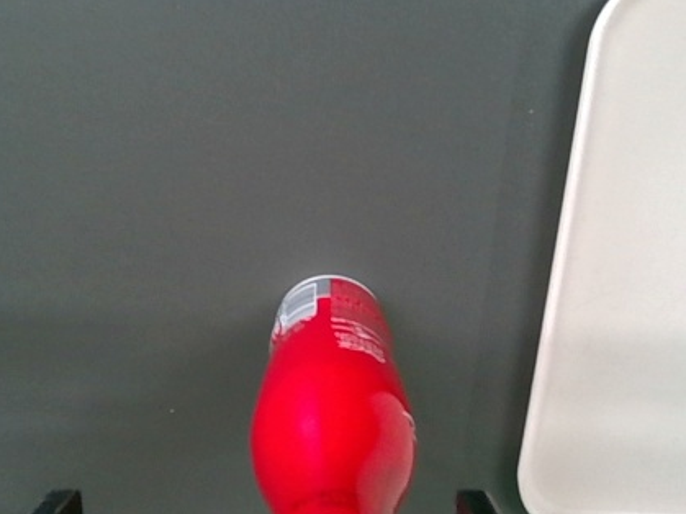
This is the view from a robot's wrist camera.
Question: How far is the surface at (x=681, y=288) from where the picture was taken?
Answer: 30.2cm.

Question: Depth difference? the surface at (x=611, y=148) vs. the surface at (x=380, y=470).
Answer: 12.1cm.

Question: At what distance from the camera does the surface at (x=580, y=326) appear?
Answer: 30.3cm.

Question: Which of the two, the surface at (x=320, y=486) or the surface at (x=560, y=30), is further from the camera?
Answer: The surface at (x=560, y=30).

